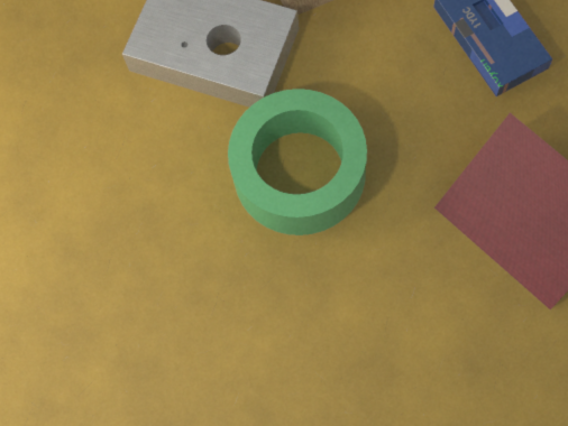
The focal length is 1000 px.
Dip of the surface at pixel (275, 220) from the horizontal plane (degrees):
90
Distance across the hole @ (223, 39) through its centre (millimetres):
31
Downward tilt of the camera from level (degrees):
71
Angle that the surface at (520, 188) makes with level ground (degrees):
36
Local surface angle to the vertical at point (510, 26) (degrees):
90
